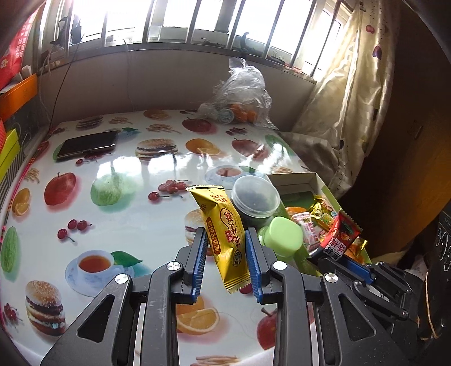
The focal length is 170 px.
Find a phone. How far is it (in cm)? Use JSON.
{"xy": [87, 144], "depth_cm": 29.6}
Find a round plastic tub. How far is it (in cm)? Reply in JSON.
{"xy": [255, 198], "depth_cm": 23.0}
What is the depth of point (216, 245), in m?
0.107
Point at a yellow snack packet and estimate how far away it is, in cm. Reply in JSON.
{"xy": [223, 231], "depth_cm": 10.7}
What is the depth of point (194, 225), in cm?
24.8
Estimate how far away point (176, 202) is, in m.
0.268
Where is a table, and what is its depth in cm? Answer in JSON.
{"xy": [118, 174], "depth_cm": 27.6}
